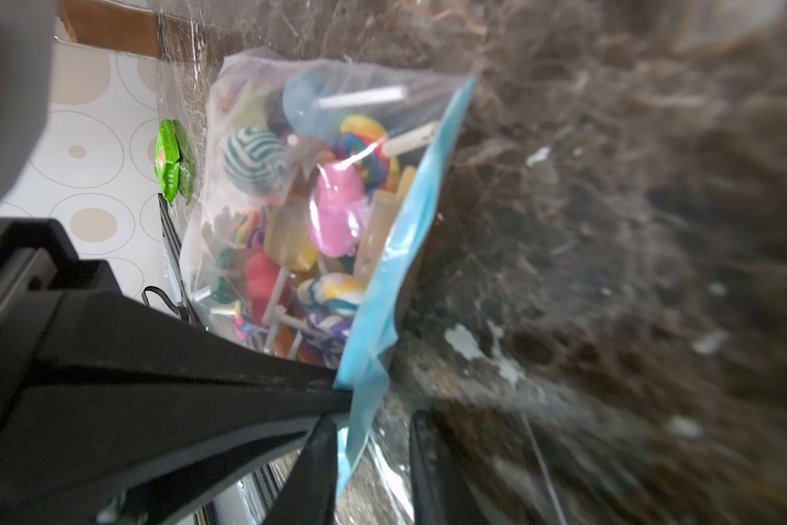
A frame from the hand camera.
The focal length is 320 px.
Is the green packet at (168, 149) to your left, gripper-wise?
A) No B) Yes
B) Yes
